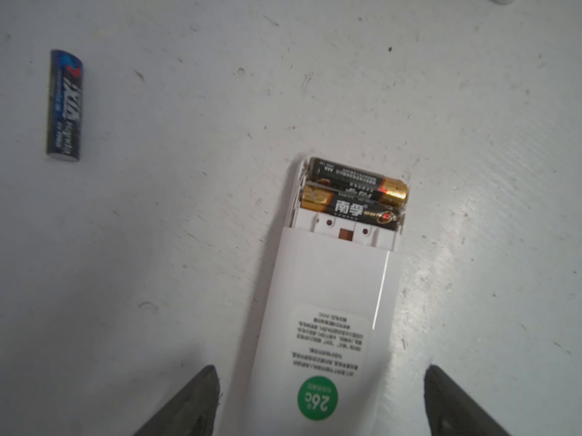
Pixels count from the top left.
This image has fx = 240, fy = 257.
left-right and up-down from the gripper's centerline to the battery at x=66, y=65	left: 0.11 meters and up: 0.10 meters
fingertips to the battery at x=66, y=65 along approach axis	0.07 meters
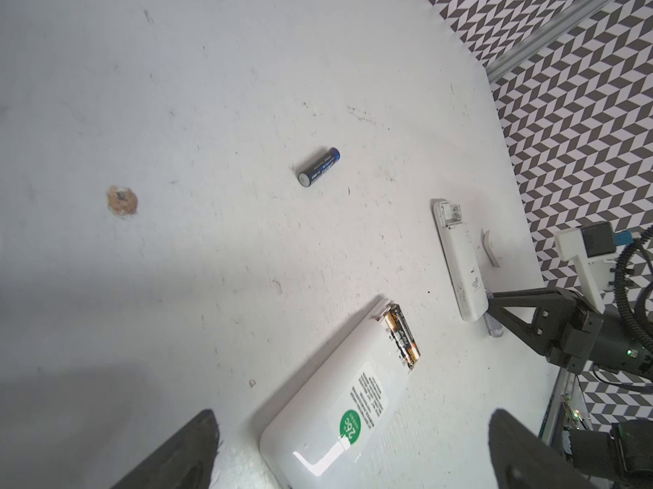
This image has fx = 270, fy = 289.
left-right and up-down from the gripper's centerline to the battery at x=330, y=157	left: 0.01 meters and up: 0.07 meters
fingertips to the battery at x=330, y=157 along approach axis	0.15 meters
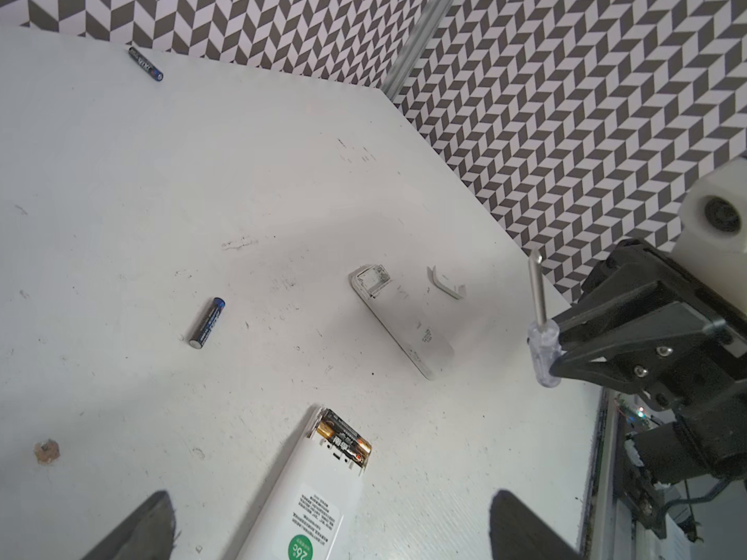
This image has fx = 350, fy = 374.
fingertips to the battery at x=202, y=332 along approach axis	0.16 meters
